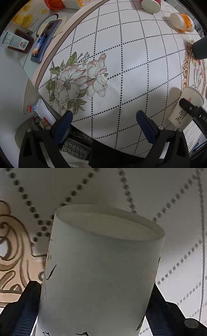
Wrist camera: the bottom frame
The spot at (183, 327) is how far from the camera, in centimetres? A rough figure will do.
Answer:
Around 8 centimetres
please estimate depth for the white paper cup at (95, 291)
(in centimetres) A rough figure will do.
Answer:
Around 8 centimetres
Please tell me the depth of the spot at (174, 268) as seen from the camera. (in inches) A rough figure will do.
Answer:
Around 7 inches
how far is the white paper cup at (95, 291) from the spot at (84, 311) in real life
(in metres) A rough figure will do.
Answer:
Around 0.01 metres
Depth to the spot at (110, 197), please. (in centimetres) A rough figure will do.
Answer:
Around 12 centimetres
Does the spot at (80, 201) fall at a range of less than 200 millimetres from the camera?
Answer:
Yes
